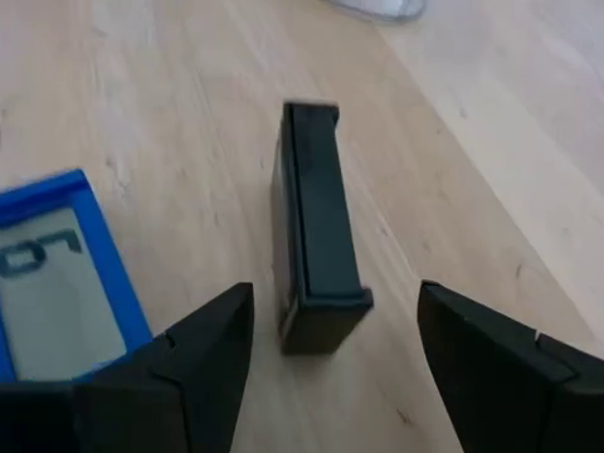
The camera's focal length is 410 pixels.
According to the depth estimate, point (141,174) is 13.1 centimeters from the camera.
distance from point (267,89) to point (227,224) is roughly 6.6 centimeters
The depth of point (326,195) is 9.6 centimeters.
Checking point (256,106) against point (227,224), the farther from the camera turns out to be point (256,106).
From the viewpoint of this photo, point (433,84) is 18.2 centimeters away.
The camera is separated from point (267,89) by 16.3 centimeters.
